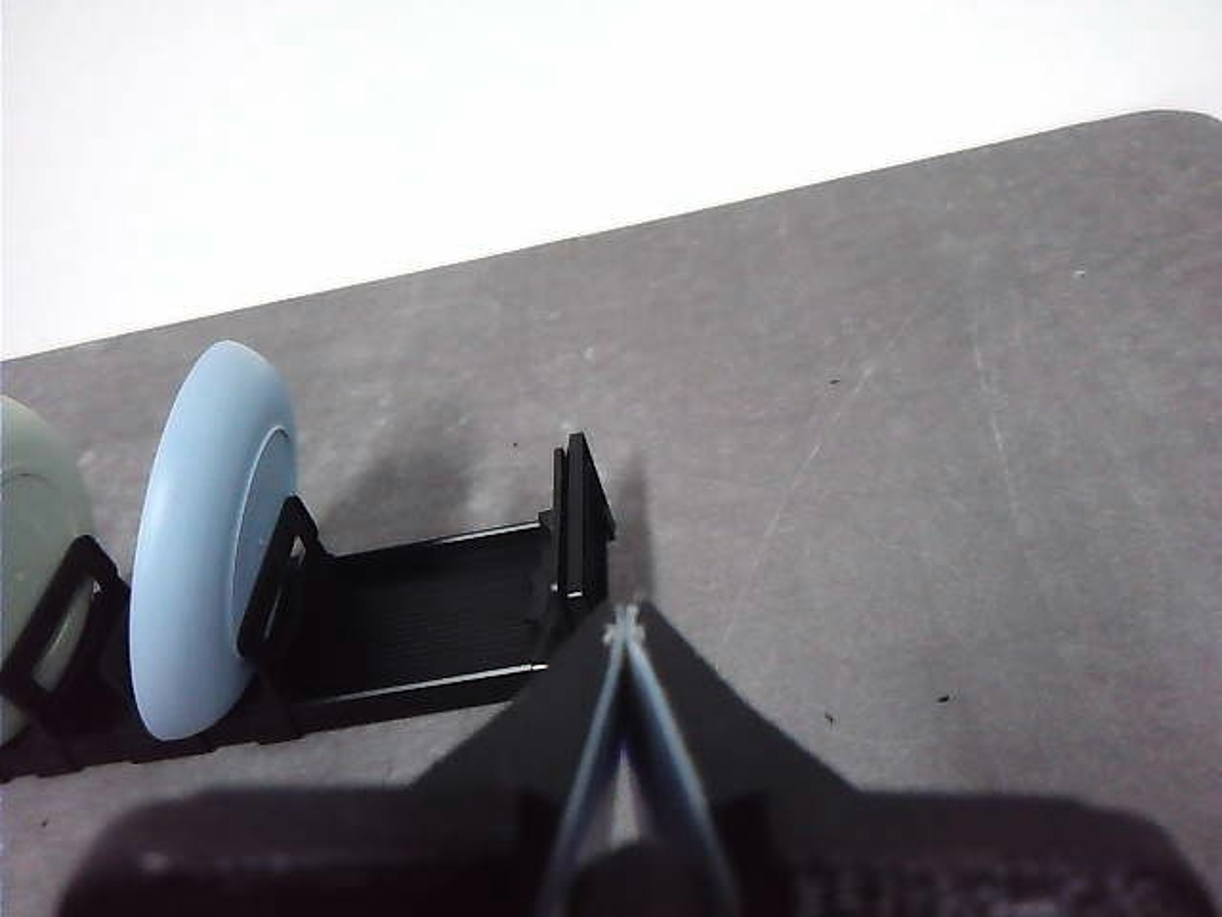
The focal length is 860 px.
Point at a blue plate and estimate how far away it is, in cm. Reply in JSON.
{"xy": [222, 478], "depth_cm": 37.1}
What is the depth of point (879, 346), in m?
0.605
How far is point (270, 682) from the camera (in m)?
0.440
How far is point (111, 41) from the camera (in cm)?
69.6
